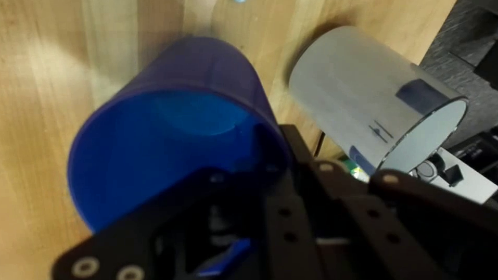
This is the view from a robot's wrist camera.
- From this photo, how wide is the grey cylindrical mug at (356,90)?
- Somewhere near 69 mm.
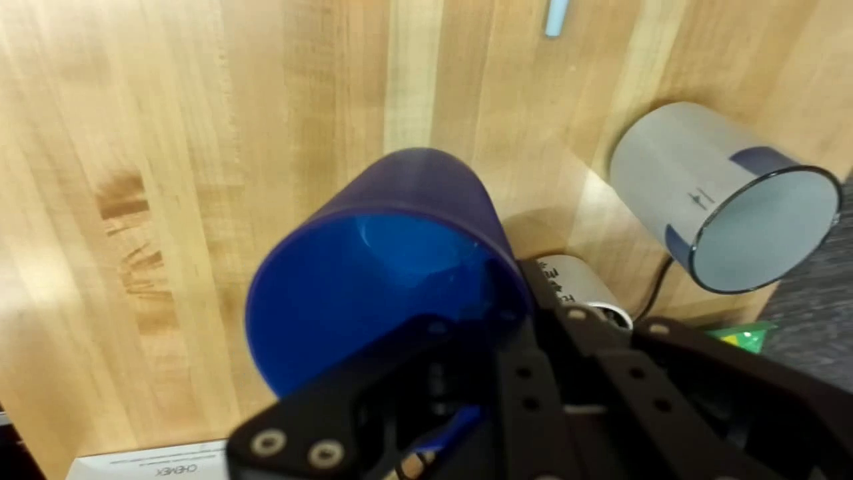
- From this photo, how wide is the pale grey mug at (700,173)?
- Somewhere near 71 mm.
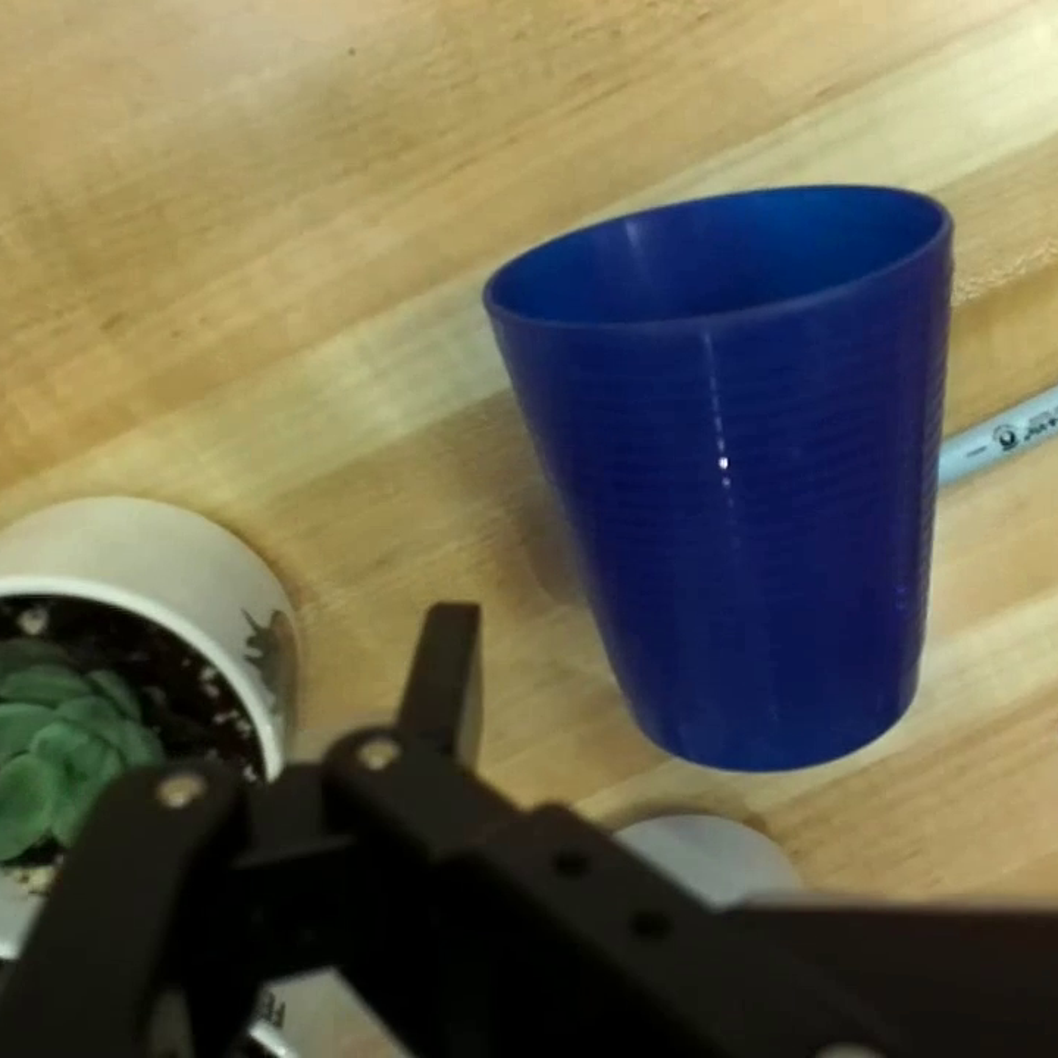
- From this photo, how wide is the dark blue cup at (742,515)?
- Somewhere near 68 mm.
